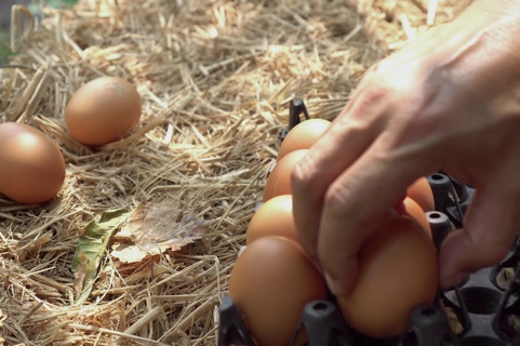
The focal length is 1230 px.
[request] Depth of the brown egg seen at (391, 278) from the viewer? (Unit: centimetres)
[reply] 52.7 centimeters
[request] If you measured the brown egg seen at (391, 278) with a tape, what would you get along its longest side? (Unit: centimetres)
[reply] 5.3 centimeters
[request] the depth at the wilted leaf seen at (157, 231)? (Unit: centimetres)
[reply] 70.8 centimeters
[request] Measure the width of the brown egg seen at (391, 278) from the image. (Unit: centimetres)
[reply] 3.6 centimeters
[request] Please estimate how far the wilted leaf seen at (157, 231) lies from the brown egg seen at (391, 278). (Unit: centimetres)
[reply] 20.9 centimeters
